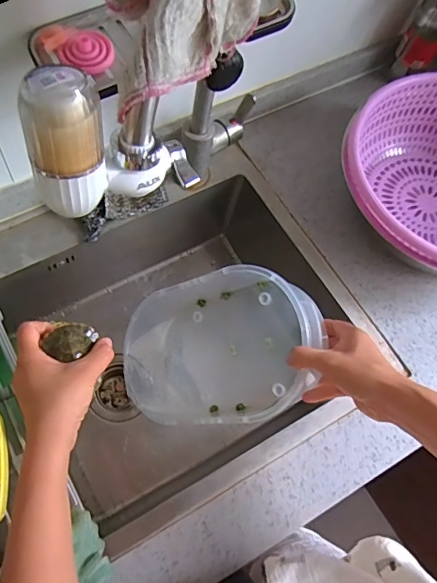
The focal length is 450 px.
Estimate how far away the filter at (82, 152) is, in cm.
34.9
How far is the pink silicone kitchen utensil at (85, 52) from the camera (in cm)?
44.5
